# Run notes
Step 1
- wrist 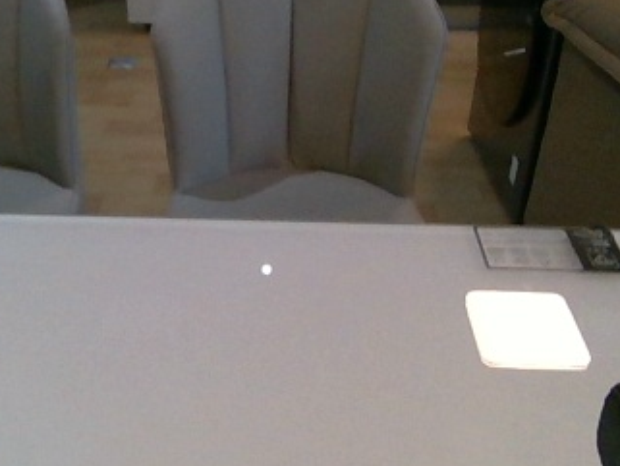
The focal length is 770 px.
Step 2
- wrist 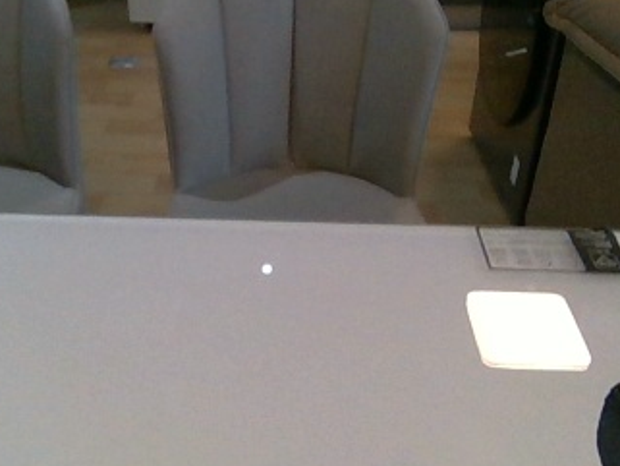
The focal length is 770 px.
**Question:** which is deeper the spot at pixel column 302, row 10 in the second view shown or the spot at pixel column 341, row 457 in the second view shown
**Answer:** the spot at pixel column 302, row 10 in the second view shown

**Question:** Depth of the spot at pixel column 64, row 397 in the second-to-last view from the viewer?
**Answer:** approx. 58.5 centimeters

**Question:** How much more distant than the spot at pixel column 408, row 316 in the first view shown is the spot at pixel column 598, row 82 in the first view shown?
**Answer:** approx. 94.9 centimeters

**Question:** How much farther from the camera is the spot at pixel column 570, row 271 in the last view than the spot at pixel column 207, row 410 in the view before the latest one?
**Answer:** 18.3 centimeters

